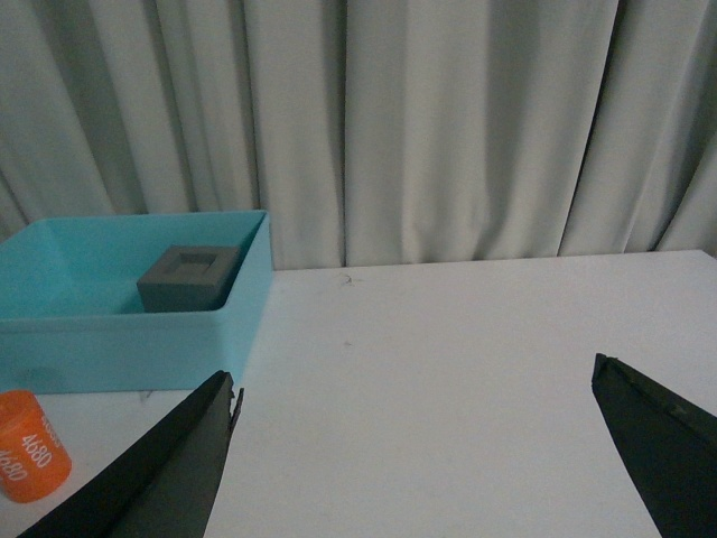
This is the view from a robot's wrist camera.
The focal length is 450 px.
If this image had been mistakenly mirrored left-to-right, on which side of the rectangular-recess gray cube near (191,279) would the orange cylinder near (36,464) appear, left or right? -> right
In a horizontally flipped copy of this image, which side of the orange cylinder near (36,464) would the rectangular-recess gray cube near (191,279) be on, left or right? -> left
